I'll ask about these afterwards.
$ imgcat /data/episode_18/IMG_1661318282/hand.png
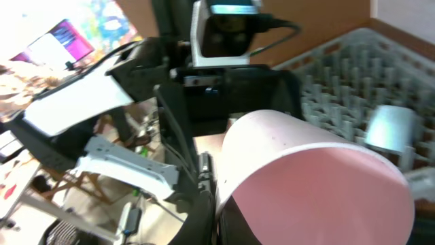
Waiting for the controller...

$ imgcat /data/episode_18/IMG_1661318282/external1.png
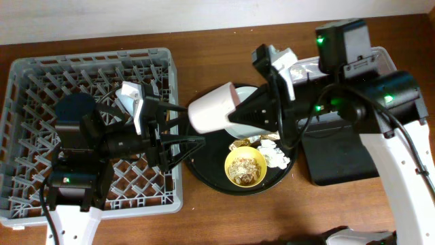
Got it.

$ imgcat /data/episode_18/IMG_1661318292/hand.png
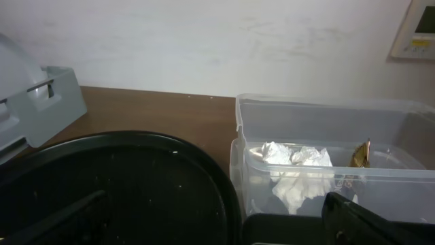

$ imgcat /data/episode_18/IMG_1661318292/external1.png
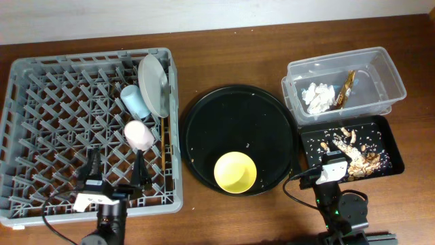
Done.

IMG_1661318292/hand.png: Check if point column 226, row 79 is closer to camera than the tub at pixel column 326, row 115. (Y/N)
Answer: N.
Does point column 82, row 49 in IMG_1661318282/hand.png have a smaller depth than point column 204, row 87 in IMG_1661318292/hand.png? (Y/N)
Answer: N.
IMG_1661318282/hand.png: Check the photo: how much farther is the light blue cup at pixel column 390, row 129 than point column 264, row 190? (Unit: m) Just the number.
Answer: 0.29
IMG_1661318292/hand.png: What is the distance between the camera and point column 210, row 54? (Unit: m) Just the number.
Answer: 0.59
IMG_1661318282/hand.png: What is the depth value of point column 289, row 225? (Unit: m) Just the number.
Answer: 0.12
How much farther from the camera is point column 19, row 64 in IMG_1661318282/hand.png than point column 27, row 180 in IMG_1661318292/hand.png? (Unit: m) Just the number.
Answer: 2.27
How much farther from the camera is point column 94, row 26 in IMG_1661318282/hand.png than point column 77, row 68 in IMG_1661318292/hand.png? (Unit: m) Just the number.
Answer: 2.14
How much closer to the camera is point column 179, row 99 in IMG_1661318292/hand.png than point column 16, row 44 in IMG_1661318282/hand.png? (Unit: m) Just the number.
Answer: 2.10
